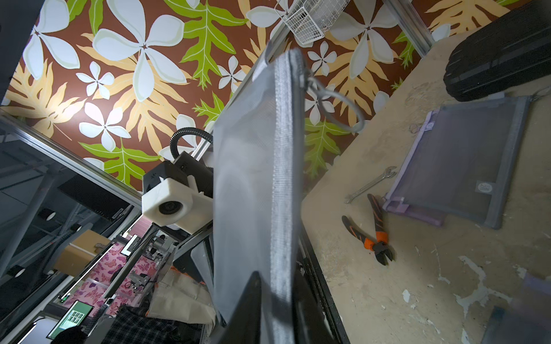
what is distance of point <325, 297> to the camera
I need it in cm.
About 43.0 centimeters.

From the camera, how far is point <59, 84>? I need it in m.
About 0.565 meters.

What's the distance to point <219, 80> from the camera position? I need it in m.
About 0.623 meters.

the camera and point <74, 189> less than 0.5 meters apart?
No.

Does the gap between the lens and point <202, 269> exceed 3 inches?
Yes.

